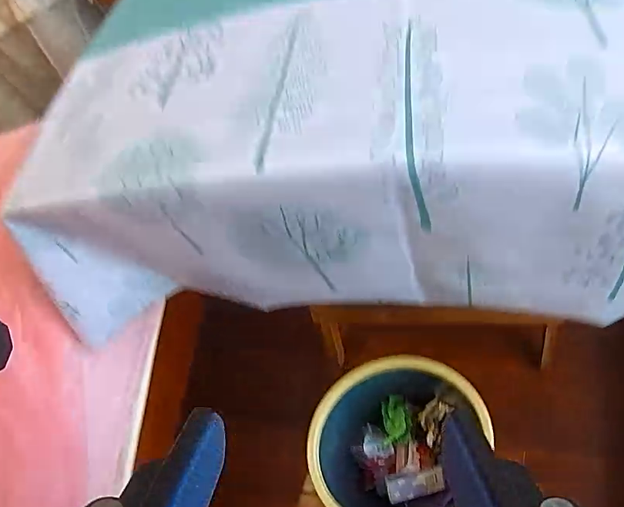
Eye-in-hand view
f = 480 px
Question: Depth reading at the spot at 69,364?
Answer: The distance from the camera to the spot at 69,364 is 0.490 meters.

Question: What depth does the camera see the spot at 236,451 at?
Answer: The z-distance from the camera to the spot at 236,451 is 0.827 meters.

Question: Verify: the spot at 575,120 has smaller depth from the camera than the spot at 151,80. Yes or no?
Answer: yes

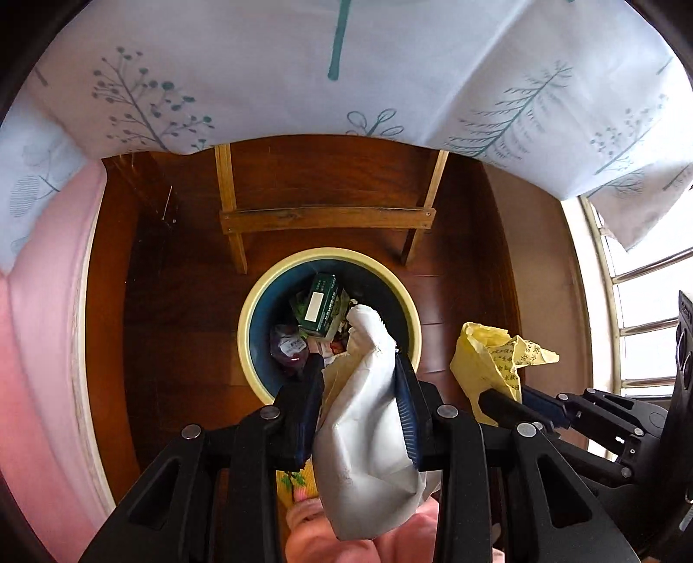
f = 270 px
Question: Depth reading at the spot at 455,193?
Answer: The distance from the camera to the spot at 455,193 is 0.736 meters.

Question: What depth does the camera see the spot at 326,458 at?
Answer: The z-distance from the camera to the spot at 326,458 is 0.079 meters.

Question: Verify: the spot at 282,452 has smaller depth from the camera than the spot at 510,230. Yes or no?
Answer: yes

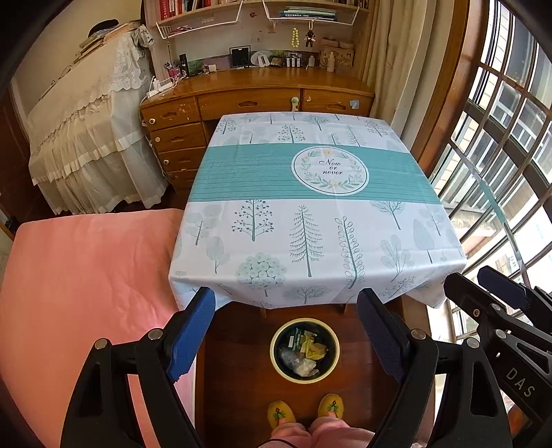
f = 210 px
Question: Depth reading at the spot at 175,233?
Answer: The distance from the camera to the spot at 175,233 is 0.549 meters.

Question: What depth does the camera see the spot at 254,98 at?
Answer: The z-distance from the camera to the spot at 254,98 is 0.808 meters.

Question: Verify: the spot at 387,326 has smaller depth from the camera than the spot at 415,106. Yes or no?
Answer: yes

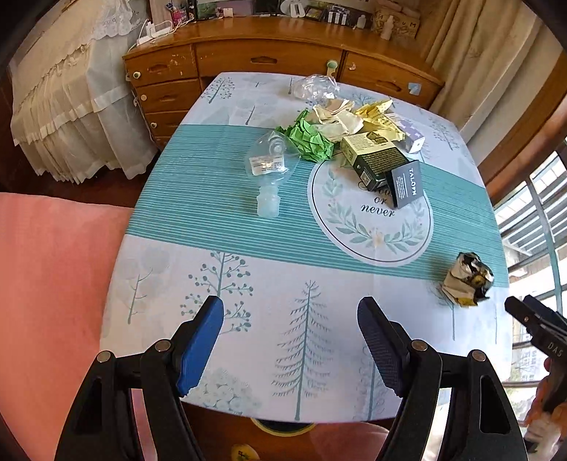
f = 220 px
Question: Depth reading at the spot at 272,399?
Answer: The distance from the camera to the spot at 272,399 is 0.189 meters.

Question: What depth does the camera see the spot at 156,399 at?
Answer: The z-distance from the camera to the spot at 156,399 is 0.043 meters.

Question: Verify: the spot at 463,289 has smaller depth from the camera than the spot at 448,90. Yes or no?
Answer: yes

